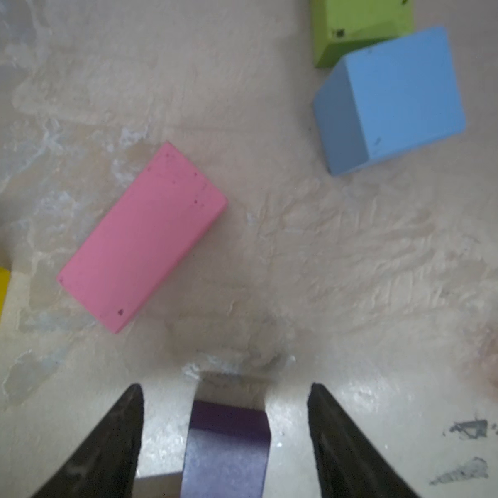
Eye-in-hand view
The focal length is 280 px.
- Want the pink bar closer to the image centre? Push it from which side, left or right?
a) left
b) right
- a) left
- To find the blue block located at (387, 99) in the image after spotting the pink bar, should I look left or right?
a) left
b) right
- b) right
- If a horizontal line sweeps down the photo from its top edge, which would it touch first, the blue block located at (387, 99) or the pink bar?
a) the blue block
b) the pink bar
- a) the blue block
